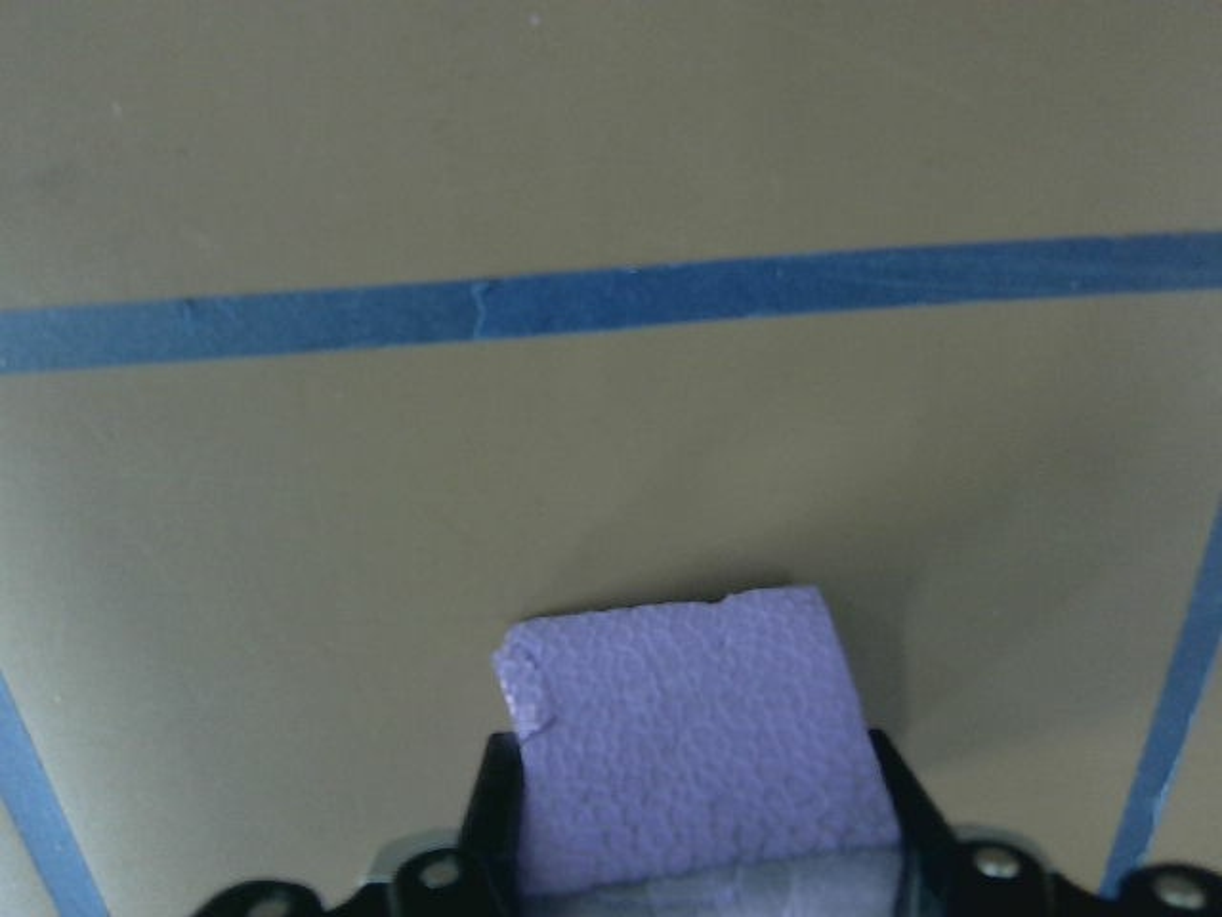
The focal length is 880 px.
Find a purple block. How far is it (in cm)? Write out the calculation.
Position in the image: (694, 736)
Opposite edges: (524, 760), (859, 712)
Apparent span = √((859 − 524)² + (760 − 712)²) = 338 px
Physical span ≈ 5.3 cm
Distance from the camera = focal length × physical span ÷ apparent span = 880 × 5.3 ÷ 338 = 13.8 cm
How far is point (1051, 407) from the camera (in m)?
0.160
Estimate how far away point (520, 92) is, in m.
0.128
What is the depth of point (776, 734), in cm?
13.8
